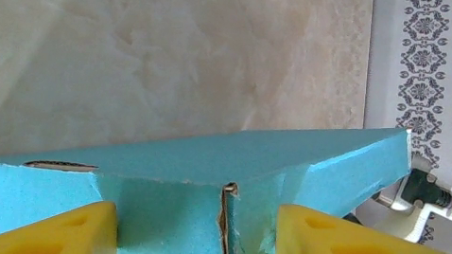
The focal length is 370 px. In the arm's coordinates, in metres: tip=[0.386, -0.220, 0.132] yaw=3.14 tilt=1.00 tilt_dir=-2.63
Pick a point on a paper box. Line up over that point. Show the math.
Paper box: pixel (198, 199)
Going straight down, the gripper lands at: (196, 222)
Error right in the picture ≈ -0.008 m
Error up in the picture ≈ 0.010 m
Picture right, in the arm's axes = (cos(yaw), sin(yaw)) = (cos(3.14), sin(3.14)) = (-1.000, 0.002)
Picture up, in the arm's axes = (-sin(yaw), cos(yaw)) = (-0.002, -1.000)
Move = error right × picture right + error up × picture up = -0.008 × (-1.000, 0.002) + 0.010 × (-0.002, -1.000) = (0.008, -0.010) m
New position = tip + move = (0.386, -0.220) + (0.008, -0.010) = (0.394, -0.230) m
Length of the move = √(0.008² + (-0.010)²) = 0.013 m
Lined up to begin with (within 0.02 m)? 0.013 < 0.02, so yes
